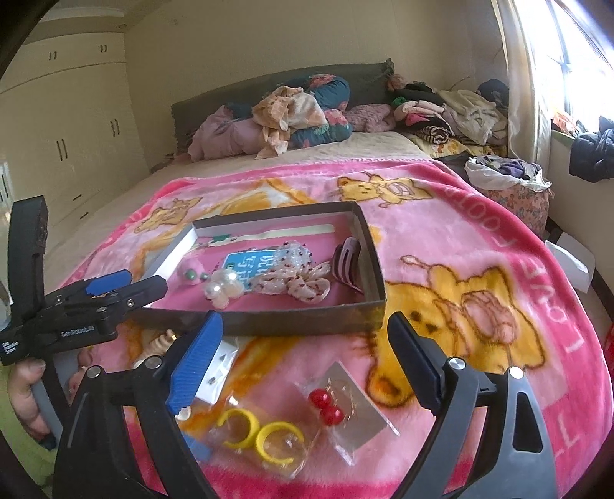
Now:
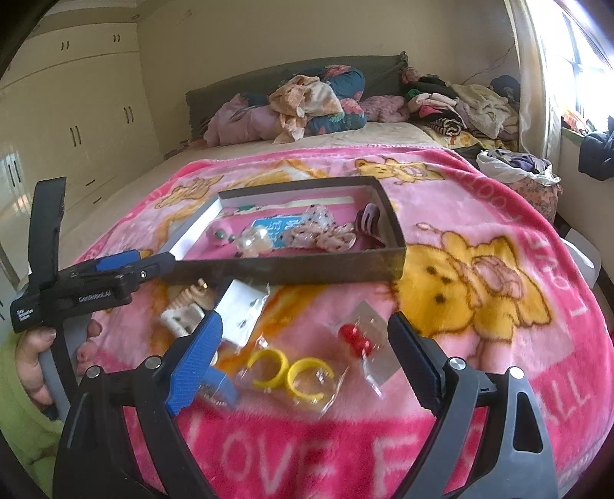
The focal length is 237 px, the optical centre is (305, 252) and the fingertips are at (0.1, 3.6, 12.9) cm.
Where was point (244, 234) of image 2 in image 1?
[213, 277]
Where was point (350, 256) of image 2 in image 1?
[322, 312]
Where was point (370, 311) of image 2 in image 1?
[342, 375]
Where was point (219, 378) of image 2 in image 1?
[190, 440]
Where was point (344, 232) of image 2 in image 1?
[318, 276]
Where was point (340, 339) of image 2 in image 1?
[310, 405]
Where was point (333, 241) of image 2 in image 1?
[305, 291]
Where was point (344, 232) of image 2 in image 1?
[319, 275]
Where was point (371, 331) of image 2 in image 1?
[342, 399]
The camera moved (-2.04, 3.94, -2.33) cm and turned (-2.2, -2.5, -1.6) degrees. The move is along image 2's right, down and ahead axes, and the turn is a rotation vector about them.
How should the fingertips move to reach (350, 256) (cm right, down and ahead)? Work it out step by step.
In image 1: (322, 312)
Lens distortion: small
With the camera's turn undone = (322, 312) rotated by (2.2, 2.5, 1.6) degrees = (331, 303)
Parallax in y = 303 - 256 = 47 px
Pixels from centre = 303 - 252 = 51 px
Depth = (focal length · move down - pixels from centre · move ahead) / parallax = (237 · 3.94 - 51 · (-2.33)) / 47 = (933.78 - (-118.83)) / 47 = 1052.61 / 47 = 22.4 cm
Right of the camera = (x - centre x) · depth / focal length = (350 - 305) · 22.4 / 237 = 4.3 cm
Down from the camera = (y - centre y) · depth / focal length = (256 - 252) · 22.4 / 237 = 0.4 cm
Offset = (right, down, depth) - fingertips = (4.3, 0.4, 22.4) - (0.1, 3.6, 12.9) = (4.2, -3.2, 9.5) cm
Between the fingers? no
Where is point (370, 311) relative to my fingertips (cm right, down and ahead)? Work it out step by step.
In image 1: (342, 375)
Lens distortion: too large to triangulate
Depth by eye ≈ 18.6 cm
Right of the camera ≈ 5.4 cm
Down from the camera ≈ 4.9 cm
Offset = (right, down, depth) - fingertips = (5.4, 4.9, 18.6) - (0.1, 3.6, 12.9) = (5.3, 1.3, 5.7) cm
Between the fingers? no
